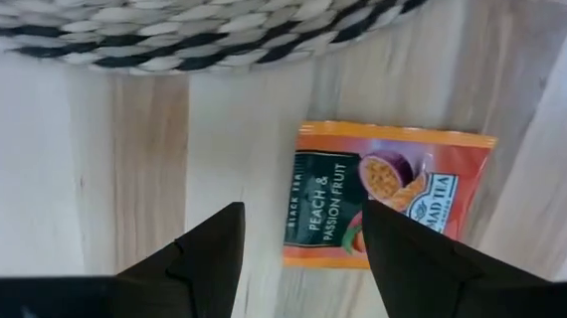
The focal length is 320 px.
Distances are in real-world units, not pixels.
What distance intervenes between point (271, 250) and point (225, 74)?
0.078 meters

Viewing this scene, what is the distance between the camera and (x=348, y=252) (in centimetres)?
14.2

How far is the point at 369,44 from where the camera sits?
112mm

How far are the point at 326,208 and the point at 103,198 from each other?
90mm

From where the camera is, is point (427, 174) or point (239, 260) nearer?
point (239, 260)

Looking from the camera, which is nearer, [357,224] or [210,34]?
[210,34]

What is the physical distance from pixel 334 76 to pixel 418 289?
7.4 centimetres

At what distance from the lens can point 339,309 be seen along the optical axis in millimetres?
157

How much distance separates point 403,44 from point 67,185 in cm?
13.8

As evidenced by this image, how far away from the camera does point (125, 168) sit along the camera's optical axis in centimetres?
12.4

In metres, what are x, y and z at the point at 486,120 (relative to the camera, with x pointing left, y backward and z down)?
(-0.079, -0.126, -0.015)

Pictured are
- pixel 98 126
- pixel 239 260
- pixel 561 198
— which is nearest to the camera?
pixel 239 260

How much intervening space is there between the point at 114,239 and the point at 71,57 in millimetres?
75

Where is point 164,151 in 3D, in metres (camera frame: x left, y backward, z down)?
(0.045, -0.122, -0.003)

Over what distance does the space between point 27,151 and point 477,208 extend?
0.184m

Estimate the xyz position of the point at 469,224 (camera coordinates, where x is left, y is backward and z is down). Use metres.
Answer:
(-0.082, -0.143, 0.029)

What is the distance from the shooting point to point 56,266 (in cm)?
13.8

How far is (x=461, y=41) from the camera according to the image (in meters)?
0.114

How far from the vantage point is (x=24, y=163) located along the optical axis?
12.0 cm

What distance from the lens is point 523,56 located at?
117 millimetres

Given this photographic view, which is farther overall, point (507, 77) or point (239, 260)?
point (507, 77)

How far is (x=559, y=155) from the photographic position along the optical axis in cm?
13.3

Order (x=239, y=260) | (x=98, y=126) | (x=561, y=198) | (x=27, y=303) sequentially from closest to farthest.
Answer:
1. (x=27, y=303)
2. (x=239, y=260)
3. (x=98, y=126)
4. (x=561, y=198)
